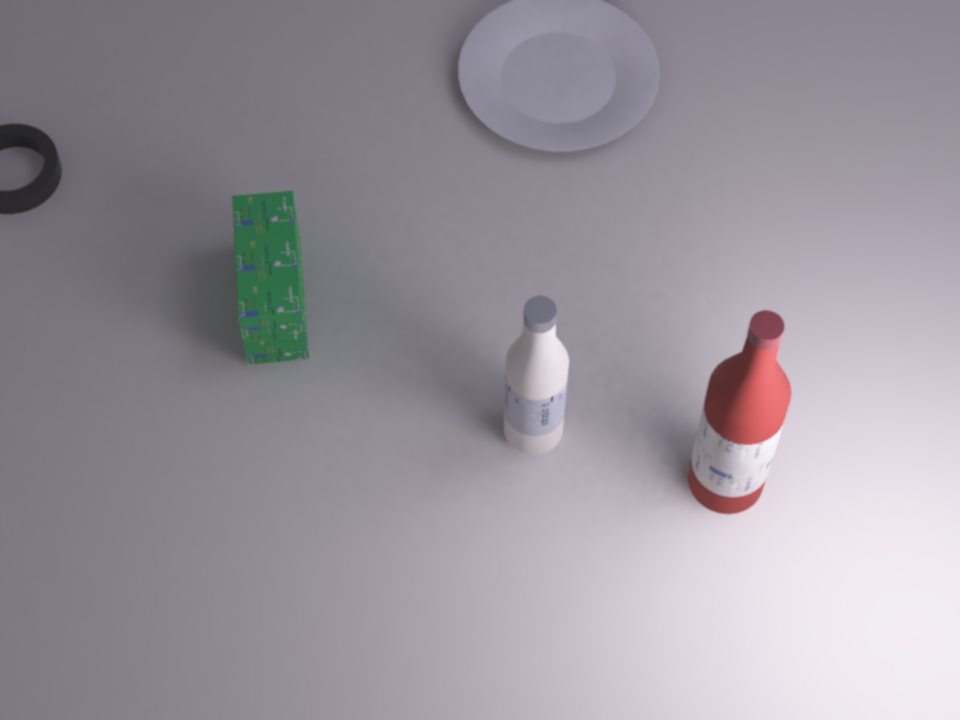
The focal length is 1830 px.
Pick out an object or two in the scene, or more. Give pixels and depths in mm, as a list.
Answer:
- box (269, 277): 1842 mm
- plate (559, 73): 2085 mm

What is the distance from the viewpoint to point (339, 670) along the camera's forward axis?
1.73 metres

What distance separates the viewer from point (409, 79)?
6.842 ft

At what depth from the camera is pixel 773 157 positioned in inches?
80.01

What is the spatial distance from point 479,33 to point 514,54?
47 millimetres

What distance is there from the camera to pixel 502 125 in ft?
6.68

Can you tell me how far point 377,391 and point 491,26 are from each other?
48.5cm

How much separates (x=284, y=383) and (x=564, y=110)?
0.46 metres

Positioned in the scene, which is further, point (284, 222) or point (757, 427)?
point (284, 222)

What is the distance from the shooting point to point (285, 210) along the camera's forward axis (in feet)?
6.18

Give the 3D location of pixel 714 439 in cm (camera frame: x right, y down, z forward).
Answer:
(21.8, 7.4, 170.3)

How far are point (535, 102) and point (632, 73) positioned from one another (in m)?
0.12

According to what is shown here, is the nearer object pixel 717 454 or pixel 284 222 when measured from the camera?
pixel 717 454

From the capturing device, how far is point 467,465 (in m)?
1.84

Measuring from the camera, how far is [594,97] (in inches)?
81.42

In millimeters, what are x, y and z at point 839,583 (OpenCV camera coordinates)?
(349, 217, 1779)

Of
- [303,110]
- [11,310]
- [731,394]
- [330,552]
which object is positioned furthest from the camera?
[303,110]

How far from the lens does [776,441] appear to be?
5.624 feet
